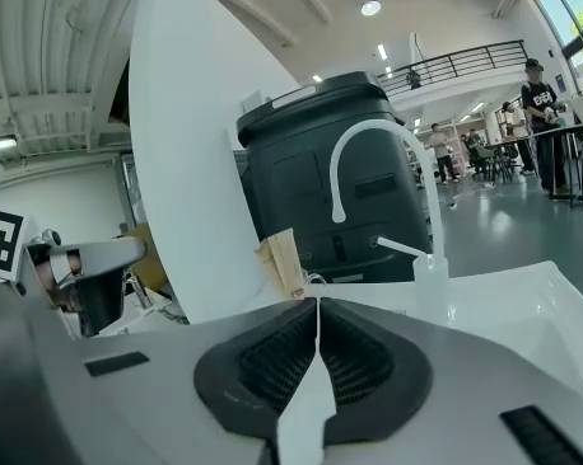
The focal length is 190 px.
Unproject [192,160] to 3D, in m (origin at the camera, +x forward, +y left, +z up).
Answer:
(0.472, 0.269, 0.184)

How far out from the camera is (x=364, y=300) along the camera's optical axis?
15.55 inches

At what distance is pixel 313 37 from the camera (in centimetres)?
381.5

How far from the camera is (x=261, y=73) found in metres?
2.025

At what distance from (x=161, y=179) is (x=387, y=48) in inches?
245.07

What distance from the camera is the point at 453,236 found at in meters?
1.541

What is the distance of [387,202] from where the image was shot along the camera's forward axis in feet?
1.628

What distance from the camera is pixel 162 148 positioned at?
0.404 meters

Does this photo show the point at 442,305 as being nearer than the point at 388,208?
Yes

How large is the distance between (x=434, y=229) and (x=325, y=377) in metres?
0.282

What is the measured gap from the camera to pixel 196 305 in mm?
511

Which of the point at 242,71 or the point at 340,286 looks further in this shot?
the point at 242,71

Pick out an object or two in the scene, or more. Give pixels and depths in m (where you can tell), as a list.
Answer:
- white sink [542, 316]
- dark grey bin [315, 183]: 0.547 m
- arched white faucet [432, 202]: 0.223 m
- small clear cup [432, 287]

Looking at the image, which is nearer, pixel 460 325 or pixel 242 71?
pixel 460 325

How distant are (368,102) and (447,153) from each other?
3970 millimetres

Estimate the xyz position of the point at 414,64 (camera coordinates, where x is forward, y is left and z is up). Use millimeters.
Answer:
(3219, -3114, 4348)

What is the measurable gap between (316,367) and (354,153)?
0.507m

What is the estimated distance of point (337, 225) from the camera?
0.560m
